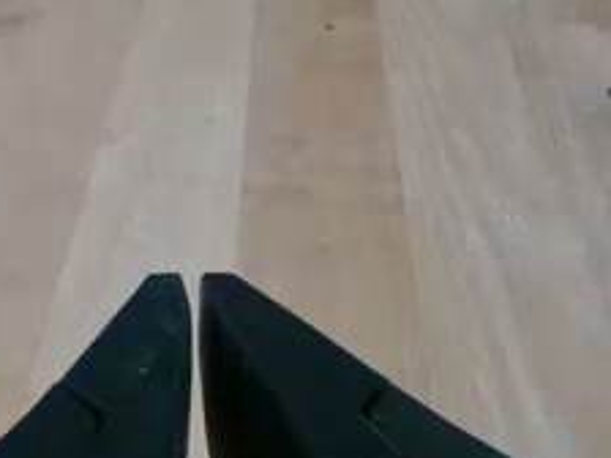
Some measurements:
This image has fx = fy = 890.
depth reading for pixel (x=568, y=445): 20.8 cm
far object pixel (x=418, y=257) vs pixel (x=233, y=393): pixel (x=418, y=257)
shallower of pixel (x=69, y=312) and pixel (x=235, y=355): pixel (x=235, y=355)
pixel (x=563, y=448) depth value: 20.7 cm
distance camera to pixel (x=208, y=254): 24.3 cm
